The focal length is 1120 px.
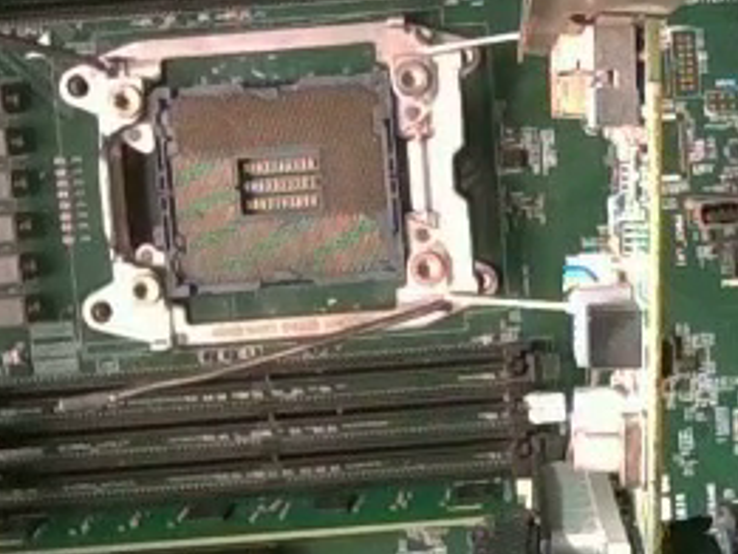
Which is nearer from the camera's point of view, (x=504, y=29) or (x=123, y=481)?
(x=504, y=29)

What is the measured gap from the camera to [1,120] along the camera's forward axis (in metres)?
0.284

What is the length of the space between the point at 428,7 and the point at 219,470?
0.126 meters

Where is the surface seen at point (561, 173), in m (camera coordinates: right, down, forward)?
(0.048, -0.026, 0.273)

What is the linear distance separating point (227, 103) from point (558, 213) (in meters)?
0.085

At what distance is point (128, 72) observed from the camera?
0.281 meters

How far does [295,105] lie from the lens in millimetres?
276

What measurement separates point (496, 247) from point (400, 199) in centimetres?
2.6

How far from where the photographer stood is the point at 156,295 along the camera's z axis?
28.2 centimetres

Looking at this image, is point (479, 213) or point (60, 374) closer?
point (479, 213)

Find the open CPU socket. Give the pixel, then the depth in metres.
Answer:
[275, 193], 0.280 metres

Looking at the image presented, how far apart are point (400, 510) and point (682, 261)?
92 mm

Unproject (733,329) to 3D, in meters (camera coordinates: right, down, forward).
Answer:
(0.092, 0.013, 0.272)

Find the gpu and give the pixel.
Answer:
[643,380]

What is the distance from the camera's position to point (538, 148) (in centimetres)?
27.3

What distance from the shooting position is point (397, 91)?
271 millimetres

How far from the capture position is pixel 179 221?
283mm

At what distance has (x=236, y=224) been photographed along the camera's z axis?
0.282 metres
